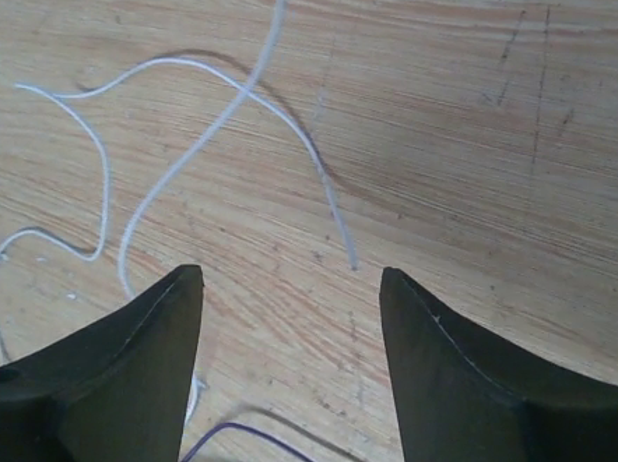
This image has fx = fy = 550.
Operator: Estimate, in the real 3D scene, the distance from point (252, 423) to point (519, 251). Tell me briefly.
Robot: Straight line: 4.6 inches.
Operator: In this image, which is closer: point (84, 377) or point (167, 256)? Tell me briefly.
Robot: Point (84, 377).
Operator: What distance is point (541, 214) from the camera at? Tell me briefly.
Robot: 6.7 inches from the camera.
